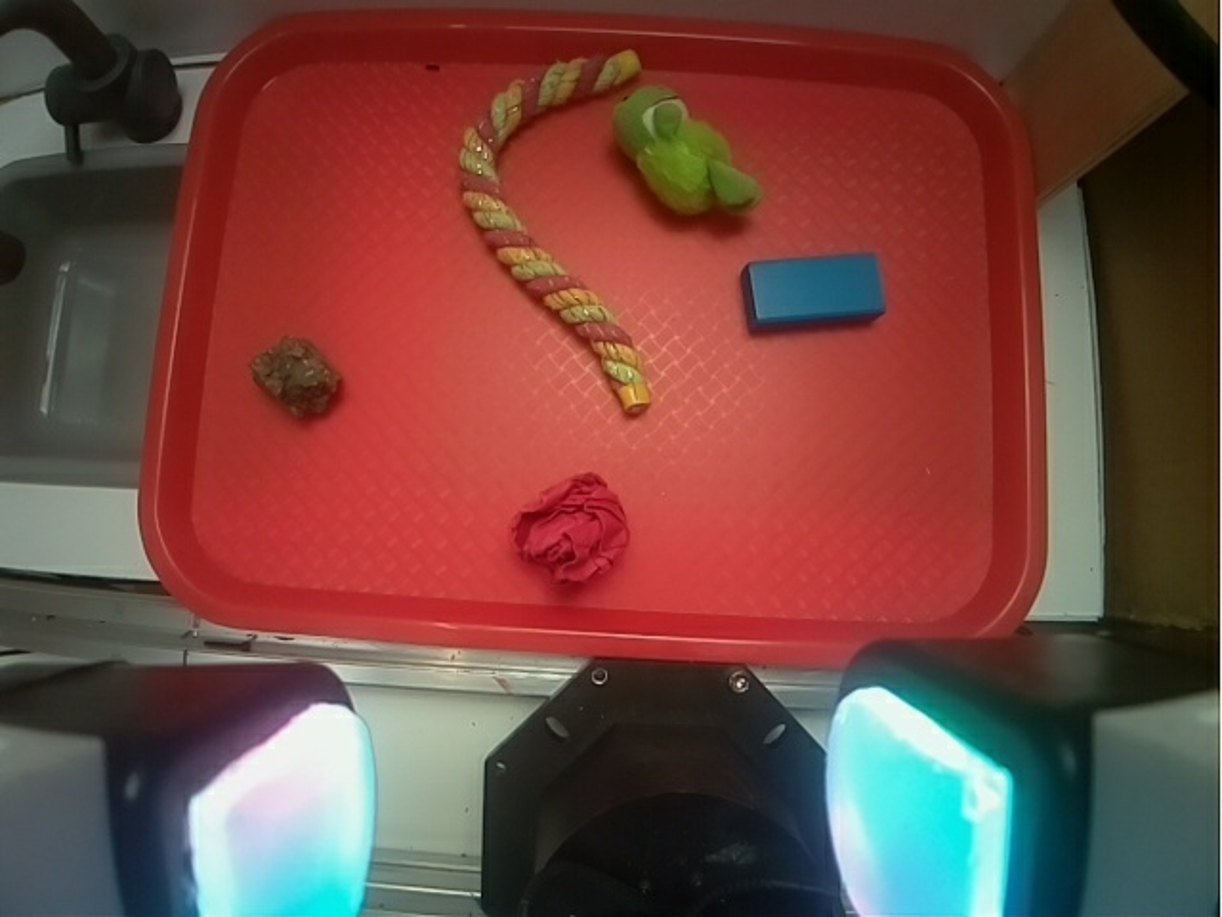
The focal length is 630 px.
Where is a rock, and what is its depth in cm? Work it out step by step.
Position in the image: (294, 375)
Edge pixels: (267, 347), (329, 409)
Span in pixels = √((329 − 267)² + (409 − 347)²) = 88 px
Actual span ≈ 3.8 cm
Distance from the camera = focal length × actual span ÷ span in pixels = 630 × 3.8 ÷ 88 = 27.2 cm
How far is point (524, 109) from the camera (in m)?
0.299
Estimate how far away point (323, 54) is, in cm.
30.6
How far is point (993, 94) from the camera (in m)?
0.288
